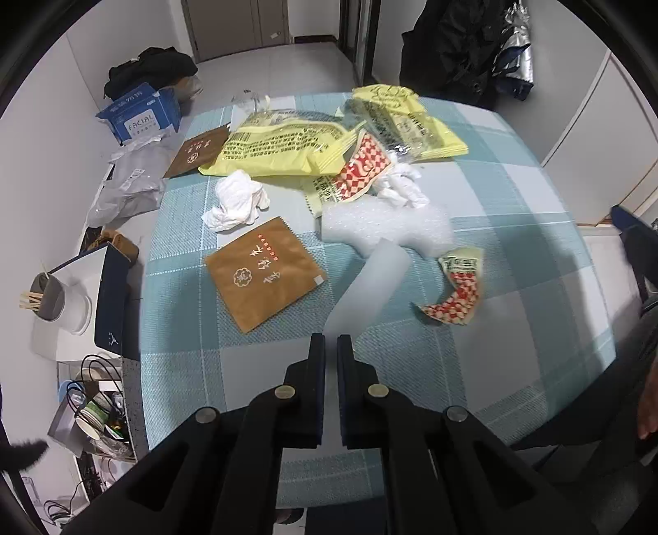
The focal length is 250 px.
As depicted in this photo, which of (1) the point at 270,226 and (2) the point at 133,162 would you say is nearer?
(1) the point at 270,226

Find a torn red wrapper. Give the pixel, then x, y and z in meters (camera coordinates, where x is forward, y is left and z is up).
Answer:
[459,287], at (0.146, -0.084, -0.004)

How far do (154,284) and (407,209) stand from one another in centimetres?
18.4

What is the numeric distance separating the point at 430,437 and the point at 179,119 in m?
1.424

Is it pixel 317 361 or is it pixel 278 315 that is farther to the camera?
pixel 278 315

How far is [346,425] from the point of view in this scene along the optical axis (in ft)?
0.230

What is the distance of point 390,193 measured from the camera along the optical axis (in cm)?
15.3

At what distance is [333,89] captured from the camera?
39.36 inches

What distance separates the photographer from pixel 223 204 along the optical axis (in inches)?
5.91

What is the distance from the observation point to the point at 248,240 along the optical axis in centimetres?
16.4

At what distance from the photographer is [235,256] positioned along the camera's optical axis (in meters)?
0.158

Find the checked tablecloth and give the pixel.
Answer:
[514,255]

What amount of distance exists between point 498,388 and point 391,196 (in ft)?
0.490

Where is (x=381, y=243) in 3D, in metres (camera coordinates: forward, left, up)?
(0.146, -0.032, 0.022)

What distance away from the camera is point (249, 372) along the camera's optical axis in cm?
13.5

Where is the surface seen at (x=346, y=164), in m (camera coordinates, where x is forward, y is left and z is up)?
(0.162, -0.013, 0.080)

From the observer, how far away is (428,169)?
200 mm

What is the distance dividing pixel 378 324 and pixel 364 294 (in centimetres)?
2.1

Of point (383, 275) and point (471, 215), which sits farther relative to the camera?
point (471, 215)
